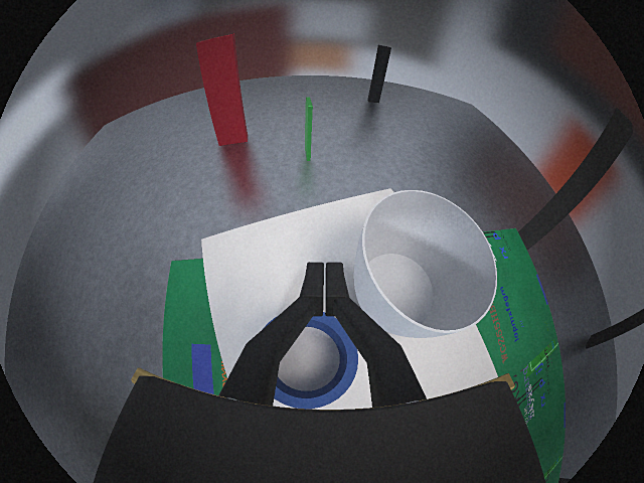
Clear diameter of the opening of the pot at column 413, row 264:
142 mm
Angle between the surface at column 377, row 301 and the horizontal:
88 deg
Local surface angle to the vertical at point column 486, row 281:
2 deg
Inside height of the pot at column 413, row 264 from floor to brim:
106 mm
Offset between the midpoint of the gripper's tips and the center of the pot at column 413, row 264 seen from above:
113 mm
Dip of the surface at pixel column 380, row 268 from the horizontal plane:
0 deg
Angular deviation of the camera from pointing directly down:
32 deg
